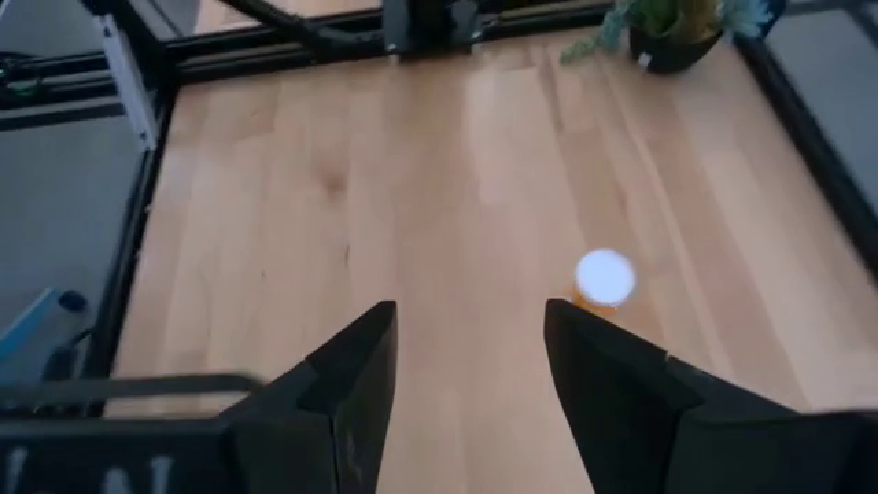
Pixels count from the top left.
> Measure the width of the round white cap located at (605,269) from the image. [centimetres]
I'd say 4.5cm.
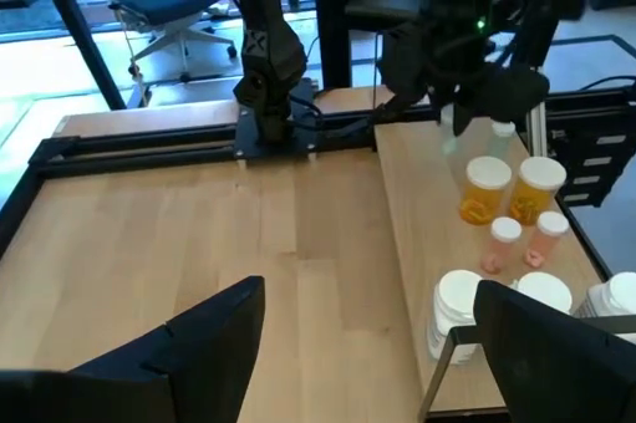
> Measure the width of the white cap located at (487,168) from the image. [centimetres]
I'd say 4.5cm.
